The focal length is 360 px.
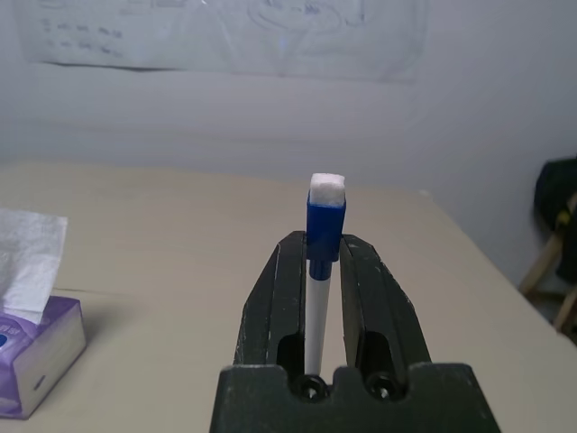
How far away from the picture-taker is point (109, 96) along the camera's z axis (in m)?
1.332

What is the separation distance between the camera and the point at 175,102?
4.330 ft

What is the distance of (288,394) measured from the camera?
60 mm

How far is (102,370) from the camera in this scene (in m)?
0.365

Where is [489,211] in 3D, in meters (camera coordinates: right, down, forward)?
(0.828, -0.015, 1.427)

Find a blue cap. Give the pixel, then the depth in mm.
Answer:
(322, 217), 125 mm

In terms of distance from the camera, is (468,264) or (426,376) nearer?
(426,376)

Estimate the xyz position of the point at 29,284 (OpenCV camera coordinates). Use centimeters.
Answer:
(-23.9, 6.5, 33.5)

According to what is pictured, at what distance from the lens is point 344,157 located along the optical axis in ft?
4.453

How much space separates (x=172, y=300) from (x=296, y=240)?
0.405m

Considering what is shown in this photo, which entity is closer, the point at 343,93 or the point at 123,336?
the point at 123,336

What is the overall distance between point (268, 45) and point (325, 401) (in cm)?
131.4

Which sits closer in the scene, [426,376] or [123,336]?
[426,376]

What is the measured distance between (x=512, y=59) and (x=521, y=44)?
0.160ft

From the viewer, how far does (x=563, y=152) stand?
1303 mm

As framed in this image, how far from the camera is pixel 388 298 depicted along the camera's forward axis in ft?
0.303

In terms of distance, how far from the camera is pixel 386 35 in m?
1.182

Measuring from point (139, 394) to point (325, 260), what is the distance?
300 mm
